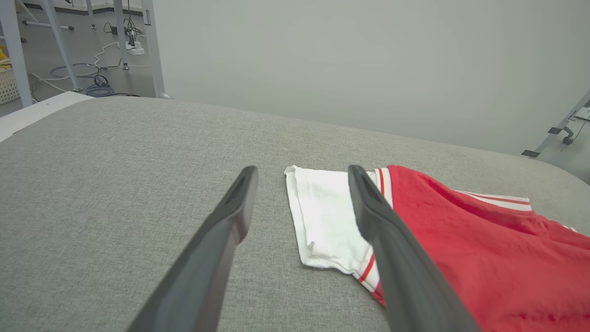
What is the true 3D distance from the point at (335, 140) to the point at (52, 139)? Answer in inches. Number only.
15.2
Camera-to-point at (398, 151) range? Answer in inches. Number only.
15.2
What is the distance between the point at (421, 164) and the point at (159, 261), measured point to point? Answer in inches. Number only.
14.3
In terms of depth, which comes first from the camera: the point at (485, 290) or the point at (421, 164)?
point at (485, 290)
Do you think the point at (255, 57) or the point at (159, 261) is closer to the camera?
point at (159, 261)
